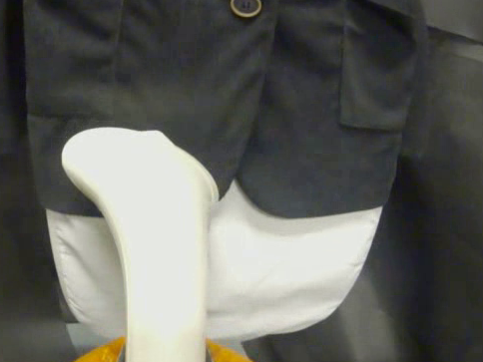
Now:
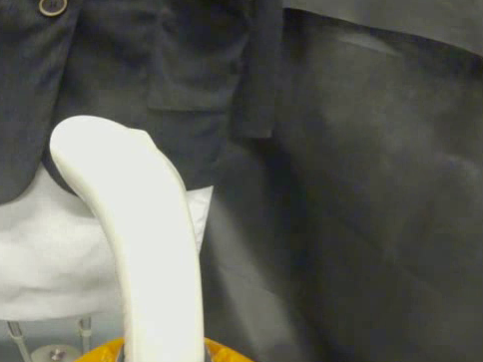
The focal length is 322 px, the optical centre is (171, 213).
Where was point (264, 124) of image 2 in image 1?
[419, 142]
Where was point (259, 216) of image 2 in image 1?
[386, 231]
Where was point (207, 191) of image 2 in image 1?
[376, 212]
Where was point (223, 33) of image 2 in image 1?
[395, 52]
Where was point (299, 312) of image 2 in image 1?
[412, 328]
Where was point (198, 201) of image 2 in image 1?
[372, 219]
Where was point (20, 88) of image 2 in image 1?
[219, 92]
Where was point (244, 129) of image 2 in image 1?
[408, 147]
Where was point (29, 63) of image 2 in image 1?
[229, 66]
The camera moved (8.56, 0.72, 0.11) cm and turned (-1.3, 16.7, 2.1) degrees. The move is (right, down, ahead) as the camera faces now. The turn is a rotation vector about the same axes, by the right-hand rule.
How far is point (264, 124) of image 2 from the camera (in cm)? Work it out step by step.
Same point in image 1: (419, 142)
Lens distortion: too large to triangulate
Depth by eye ≈ 33.2 cm
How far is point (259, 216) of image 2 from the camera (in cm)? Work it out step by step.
Same point in image 1: (386, 231)
Lens distortion: too large to triangulate
Depth by eye ≈ 70.6 cm
